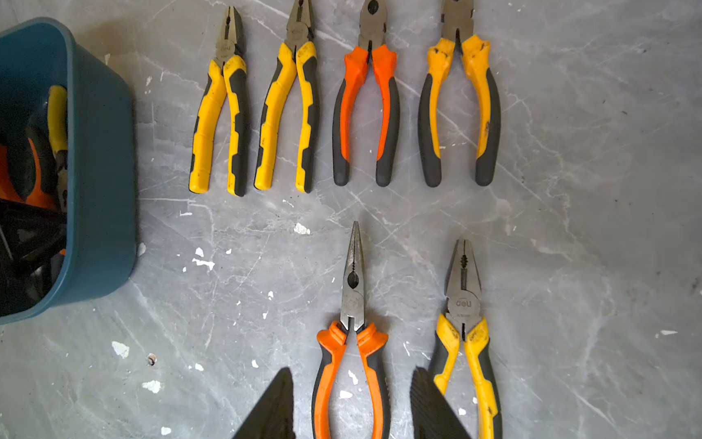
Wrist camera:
Between pixel <253, 214> and the orange long-nosed pliers seen at <354, 303>, the object deeper in the scene is pixel <253, 214>.
From the lens, pixel <262, 325> is about 232 mm away.
The camera depth at pixel <385, 299> is 218 mm.
The direct distance between the orange long-nosed pliers seen at <354, 303> and pixel <385, 299> works out to 29 mm.
The camera depth at pixel <92, 330> is 263 mm.
The distance of pixel <258, 91> from pixel <262, 325> is about 203 mm.
Taking depth into account, pixel <361, 289> and pixel <92, 330> are 273 mm apart.
